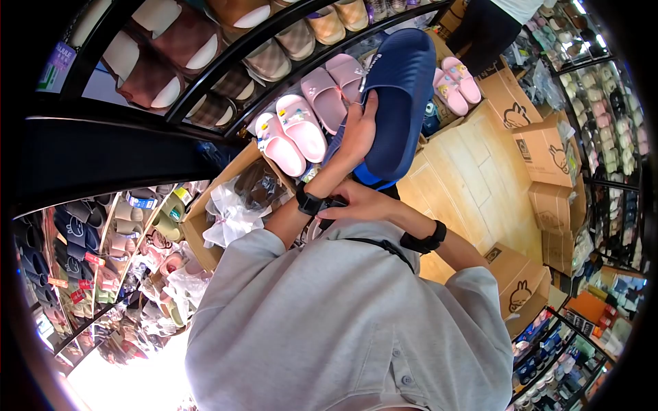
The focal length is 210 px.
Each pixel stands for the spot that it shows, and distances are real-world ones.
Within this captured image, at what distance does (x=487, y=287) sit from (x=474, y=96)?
0.833 m

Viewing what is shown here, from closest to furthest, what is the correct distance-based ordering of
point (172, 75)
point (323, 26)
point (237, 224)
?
point (172, 75) → point (323, 26) → point (237, 224)

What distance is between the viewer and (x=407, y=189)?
5.061ft

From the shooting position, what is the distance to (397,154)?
12.80 inches

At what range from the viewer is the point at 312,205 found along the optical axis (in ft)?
1.222

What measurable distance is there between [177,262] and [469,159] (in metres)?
2.324

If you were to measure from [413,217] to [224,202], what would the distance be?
715mm

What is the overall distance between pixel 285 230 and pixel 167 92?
0.376 metres

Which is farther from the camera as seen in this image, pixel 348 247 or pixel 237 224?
pixel 237 224

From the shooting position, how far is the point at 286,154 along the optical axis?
0.656 metres

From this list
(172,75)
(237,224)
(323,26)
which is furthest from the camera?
(237,224)

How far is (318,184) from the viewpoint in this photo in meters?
0.373

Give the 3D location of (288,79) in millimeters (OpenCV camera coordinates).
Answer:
(-147, -400, 561)

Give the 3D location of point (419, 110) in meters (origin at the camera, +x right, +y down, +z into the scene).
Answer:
(0.132, -0.153, 0.288)

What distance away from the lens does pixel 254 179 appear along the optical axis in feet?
2.617

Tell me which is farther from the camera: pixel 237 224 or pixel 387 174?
pixel 237 224

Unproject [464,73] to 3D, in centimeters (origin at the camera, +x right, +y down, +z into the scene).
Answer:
(53.8, -55.6, 62.1)

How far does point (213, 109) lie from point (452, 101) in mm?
897

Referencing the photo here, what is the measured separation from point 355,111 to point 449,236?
0.293 meters

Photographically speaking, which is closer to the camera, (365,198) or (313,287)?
(313,287)

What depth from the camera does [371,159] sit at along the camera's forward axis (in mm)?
361

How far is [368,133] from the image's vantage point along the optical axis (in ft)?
1.088

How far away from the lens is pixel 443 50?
2.206 feet
